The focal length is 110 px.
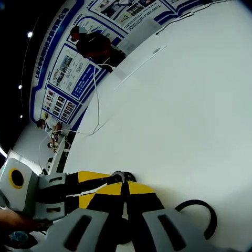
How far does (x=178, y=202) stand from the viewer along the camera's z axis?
0.250 feet

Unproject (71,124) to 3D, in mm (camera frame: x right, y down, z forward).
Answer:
(-1786, -71, 3338)

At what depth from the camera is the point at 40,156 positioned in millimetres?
3119

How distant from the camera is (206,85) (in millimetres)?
113

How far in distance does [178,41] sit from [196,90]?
255 mm

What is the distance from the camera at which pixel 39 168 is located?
2.91 meters

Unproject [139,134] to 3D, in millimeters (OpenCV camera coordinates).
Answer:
(23, 13, 179)

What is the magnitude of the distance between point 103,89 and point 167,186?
718 mm

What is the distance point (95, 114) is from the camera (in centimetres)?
50.7

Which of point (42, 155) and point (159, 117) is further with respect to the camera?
point (42, 155)

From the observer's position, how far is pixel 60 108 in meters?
2.85

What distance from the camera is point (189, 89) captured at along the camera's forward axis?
13.6 centimetres

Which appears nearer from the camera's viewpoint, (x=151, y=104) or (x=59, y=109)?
(x=151, y=104)

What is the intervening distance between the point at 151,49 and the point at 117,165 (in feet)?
1.59

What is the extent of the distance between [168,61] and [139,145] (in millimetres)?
218

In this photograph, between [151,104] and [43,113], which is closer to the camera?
[151,104]

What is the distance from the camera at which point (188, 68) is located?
0.16 m
